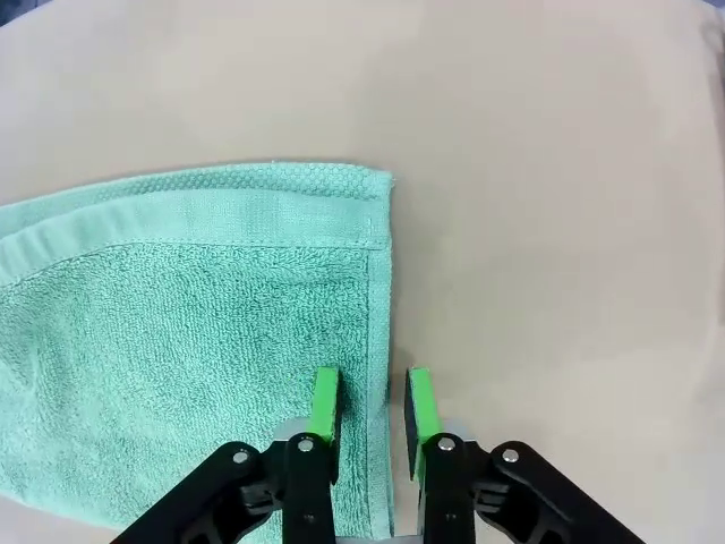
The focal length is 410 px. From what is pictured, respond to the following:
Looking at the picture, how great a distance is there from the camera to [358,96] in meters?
0.13

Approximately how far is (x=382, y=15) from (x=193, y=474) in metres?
0.15

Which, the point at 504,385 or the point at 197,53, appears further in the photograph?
the point at 504,385

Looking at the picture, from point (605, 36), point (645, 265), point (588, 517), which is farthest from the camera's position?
point (645, 265)

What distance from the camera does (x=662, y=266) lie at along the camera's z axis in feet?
0.48

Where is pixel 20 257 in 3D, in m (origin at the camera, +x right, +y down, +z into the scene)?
(-0.154, -0.010, 0.138)

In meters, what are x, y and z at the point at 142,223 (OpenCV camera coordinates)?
(-0.083, -0.021, 0.137)

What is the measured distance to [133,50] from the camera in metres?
0.13

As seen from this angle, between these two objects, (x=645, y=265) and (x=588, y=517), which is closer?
(x=588, y=517)

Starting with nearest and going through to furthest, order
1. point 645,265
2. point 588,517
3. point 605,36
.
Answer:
point 588,517 → point 605,36 → point 645,265

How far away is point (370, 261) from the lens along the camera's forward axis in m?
0.14

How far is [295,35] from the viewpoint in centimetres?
12.8

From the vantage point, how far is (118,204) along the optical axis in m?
0.14

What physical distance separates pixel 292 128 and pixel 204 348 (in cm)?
8.5

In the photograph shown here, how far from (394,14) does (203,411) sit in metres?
0.16

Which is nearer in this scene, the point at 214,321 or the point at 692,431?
the point at 214,321

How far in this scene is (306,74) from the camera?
131mm

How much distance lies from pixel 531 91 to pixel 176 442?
0.19 meters

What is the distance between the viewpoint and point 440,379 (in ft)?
0.51

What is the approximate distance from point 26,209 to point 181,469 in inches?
5.29

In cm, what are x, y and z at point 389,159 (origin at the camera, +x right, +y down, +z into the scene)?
(0.9, -4.2, 13.8)

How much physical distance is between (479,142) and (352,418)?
0.11 metres

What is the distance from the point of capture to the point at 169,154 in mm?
137
